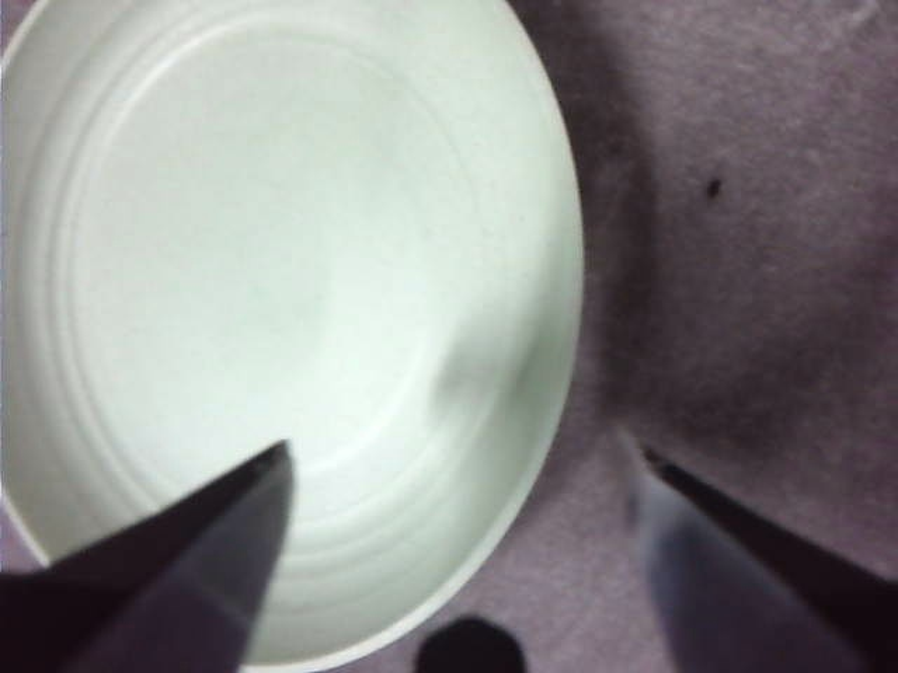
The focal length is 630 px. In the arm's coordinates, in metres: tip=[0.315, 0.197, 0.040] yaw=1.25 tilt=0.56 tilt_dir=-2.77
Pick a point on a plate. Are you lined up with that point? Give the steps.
Plate: at (291, 216)
Spot straight below the gripper: (482, 448)
Offset right in the image ≈ -0.058 m
Offset up in the image ≈ 0.060 m
Image right, in the arm's axes = (cos(yaw), sin(yaw)) = (cos(1.25), sin(1.25)) = (0.315, 0.949)
Image up, in the arm's axes = (-sin(yaw), cos(yaw)) = (-0.949, 0.315)
Move = offset right * image right + offset up * image up = -0.058 * (0.315, 0.949) + 0.060 * (-0.949, 0.315) = (-0.075, -0.036) m
Goal = tip + move = (0.315, 0.197) + (-0.075, -0.036) = (0.240, 0.161) m
Distance to move = sqrt((-0.075)^2 + (-0.036)^2) = 0.083 m
Lined up (within 0.02 m)? 0.083 >= 0.02, so no
